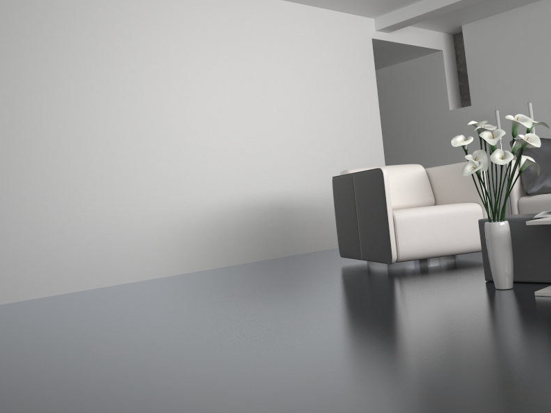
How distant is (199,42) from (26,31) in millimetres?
1487

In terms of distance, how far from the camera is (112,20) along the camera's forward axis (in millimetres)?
4711

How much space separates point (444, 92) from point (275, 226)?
11.2 ft

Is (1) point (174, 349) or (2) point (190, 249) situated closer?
(1) point (174, 349)

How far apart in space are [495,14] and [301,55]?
2.68 metres

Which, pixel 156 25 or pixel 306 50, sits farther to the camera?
pixel 306 50

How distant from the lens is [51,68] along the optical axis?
438 cm

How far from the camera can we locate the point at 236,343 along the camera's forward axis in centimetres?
225

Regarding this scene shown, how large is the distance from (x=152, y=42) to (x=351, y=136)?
2.44 m

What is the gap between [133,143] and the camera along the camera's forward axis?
4.78 m

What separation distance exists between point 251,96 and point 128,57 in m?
1.25

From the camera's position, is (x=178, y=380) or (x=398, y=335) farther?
(x=398, y=335)

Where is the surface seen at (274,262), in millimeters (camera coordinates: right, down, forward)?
(-12, 474, 5291)

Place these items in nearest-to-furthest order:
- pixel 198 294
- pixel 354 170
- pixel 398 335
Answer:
1. pixel 398 335
2. pixel 198 294
3. pixel 354 170

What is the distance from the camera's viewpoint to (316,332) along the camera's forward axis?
90.7 inches

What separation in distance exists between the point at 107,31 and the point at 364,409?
13.2 feet

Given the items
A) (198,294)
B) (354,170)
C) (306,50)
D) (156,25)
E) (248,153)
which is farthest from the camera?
(306,50)

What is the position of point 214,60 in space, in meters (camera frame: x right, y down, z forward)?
(-0.54, -1.29, 5.33)

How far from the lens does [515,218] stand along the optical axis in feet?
9.81

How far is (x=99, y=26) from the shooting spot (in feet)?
15.2

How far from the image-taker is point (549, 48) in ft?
21.9

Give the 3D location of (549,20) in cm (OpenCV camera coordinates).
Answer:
(305, -207, 664)

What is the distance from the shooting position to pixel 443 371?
168cm
